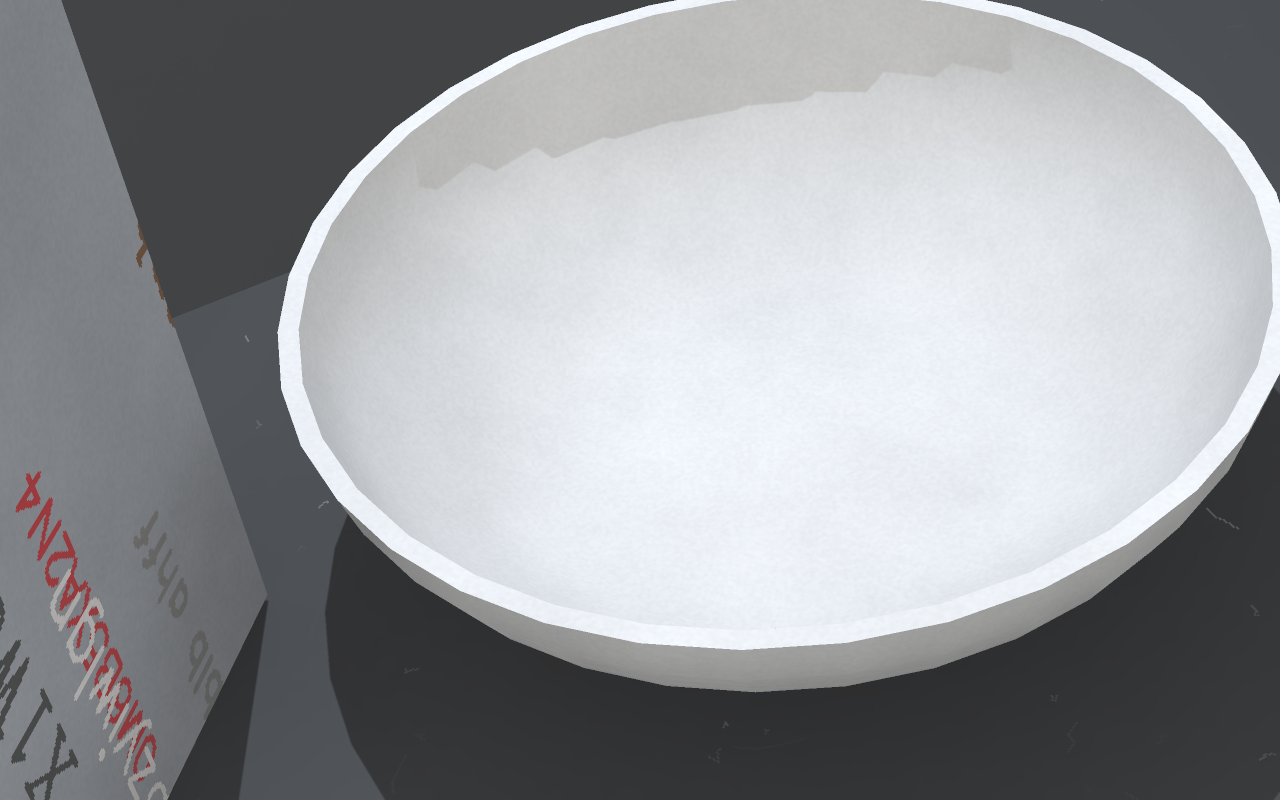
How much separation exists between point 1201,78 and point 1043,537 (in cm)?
12.2

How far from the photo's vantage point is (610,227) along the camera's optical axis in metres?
0.362

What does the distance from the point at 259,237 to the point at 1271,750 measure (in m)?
0.540

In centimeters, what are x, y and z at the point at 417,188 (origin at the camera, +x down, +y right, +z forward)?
(-3.3, -3.5, 34.6)

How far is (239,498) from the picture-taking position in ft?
1.126

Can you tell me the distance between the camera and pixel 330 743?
0.305 metres

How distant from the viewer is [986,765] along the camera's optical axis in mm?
290

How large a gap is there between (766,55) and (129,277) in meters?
0.128

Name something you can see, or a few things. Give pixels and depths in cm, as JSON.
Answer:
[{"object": "bowl", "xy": [786, 334], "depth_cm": 35.0}]

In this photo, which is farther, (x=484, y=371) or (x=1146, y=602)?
(x=484, y=371)

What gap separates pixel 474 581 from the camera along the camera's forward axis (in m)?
0.273

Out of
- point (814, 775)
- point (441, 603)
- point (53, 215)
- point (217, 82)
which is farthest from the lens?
point (217, 82)

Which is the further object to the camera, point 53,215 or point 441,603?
point 441,603

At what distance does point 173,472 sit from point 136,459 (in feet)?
0.035

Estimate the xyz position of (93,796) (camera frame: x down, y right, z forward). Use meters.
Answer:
(0.050, -0.069, 0.280)

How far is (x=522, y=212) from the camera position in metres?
0.357

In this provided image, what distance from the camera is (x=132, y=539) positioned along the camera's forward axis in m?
0.284

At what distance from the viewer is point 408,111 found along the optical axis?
76.9 cm
